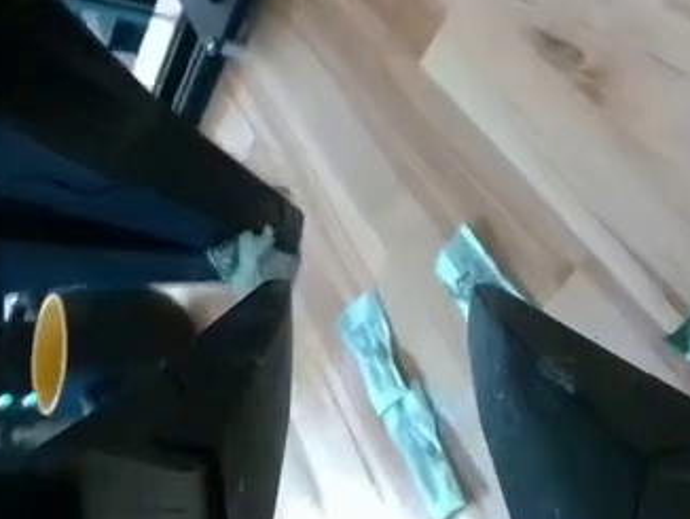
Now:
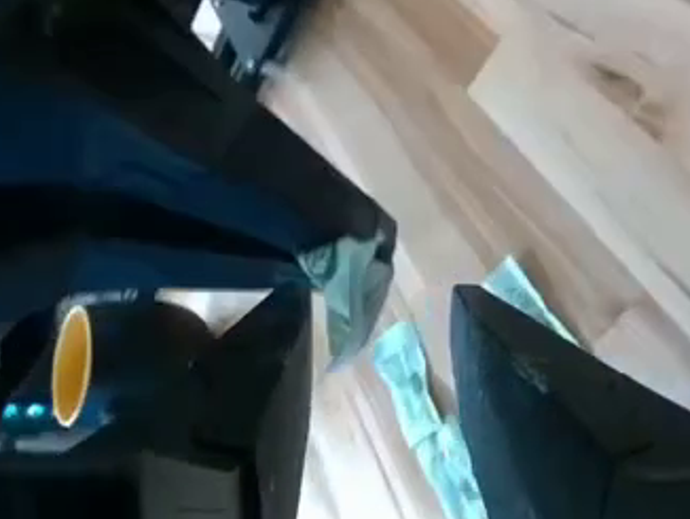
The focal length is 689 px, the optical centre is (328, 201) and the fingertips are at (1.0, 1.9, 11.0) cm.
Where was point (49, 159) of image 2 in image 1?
out of view
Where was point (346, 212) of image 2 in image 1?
[258, 206]
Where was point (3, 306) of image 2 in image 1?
out of view
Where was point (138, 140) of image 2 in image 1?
[43, 155]
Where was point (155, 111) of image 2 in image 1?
[59, 126]
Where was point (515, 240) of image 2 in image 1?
[470, 208]
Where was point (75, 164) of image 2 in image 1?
out of view
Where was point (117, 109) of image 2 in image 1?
[20, 127]
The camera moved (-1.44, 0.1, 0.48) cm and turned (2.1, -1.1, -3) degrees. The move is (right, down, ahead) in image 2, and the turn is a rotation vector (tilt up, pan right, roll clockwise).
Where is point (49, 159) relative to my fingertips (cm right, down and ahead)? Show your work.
Match in image 1: out of view, so can't triangulate
Depth ≈ 11.4 cm
Right of the camera = (x - centre x) * depth / focal length = (49 - 328) * 11.4 / 689 = -4.6 cm
Down from the camera = (y - centre y) * depth / focal length = (159 - 201) * 11.4 / 689 = -0.7 cm
Offset = (right, down, depth) - fingertips = (-4.6, -0.7, 11.4) - (1.0, 1.9, 11.0) = (-5.6, -2.6, 0.4) cm
Between the fingers? no
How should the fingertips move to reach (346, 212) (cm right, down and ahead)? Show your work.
Match in image 1: (258, 206)
Lens distortion: small
Without the rotation = (258, 206) rotated by (-2.1, 1.1, 3) degrees = (270, 228)
Parallax in x = 270 - 346 = -76 px
Pixels from centre = 270 - 328 = -58 px
Depth = (focal length * move right - pixels from centre * move ahead) / parallax = (689 * (-1.44) - (-58) * 0.48) / (-76) = (-992.16 - (-27.84)) / (-76) = -964.32 / (-76) = 12.7 cm
Right of the camera = (x - centre x) * depth / focal length = (346 - 328) * 12.7 / 689 = 0.3 cm
Down from the camera = (y - centre y) * depth / focal length = (212 - 201) * 12.7 / 689 = 0.2 cm
Offset = (right, down, depth) - fingertips = (0.3, 0.2, 12.7) - (1.0, 1.9, 11.0) = (-0.7, -1.7, 1.7) cm
Between the fingers? no
